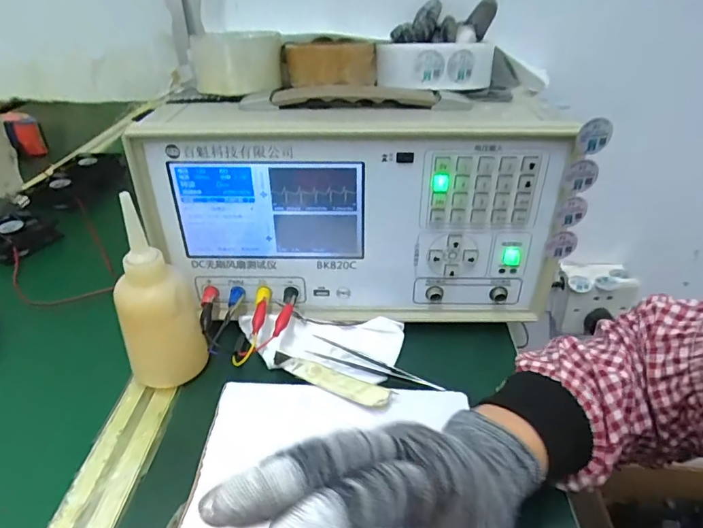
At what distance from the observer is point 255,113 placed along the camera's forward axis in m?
0.390

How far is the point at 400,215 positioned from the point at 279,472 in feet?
0.861

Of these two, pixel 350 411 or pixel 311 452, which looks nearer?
pixel 311 452

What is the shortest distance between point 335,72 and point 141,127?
0.553 ft

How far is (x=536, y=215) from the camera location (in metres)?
0.395

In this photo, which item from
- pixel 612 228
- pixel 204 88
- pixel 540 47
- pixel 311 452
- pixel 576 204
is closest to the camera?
pixel 311 452

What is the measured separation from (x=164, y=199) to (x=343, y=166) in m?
0.152

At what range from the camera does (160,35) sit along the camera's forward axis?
1.650ft

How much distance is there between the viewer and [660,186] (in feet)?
1.767

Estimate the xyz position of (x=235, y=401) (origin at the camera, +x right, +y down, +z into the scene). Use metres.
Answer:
(-0.090, 0.107, 0.369)

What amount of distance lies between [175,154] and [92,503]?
25.6 cm

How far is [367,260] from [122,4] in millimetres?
365

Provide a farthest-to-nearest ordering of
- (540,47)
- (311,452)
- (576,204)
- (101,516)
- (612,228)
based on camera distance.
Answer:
(612,228) → (540,47) → (576,204) → (101,516) → (311,452)

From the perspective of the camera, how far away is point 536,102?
0.420 metres

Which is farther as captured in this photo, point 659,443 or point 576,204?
point 576,204

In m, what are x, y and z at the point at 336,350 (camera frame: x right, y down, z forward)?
(-0.014, 0.076, 0.419)

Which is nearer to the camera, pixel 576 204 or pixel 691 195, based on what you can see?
pixel 576 204

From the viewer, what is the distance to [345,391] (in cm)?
36.6

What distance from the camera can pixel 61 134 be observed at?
1366mm

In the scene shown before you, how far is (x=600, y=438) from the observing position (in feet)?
0.975

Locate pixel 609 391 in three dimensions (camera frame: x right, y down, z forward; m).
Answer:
(0.168, 0.083, 0.308)

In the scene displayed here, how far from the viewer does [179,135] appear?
362 millimetres

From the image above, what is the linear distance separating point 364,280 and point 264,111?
0.170 metres
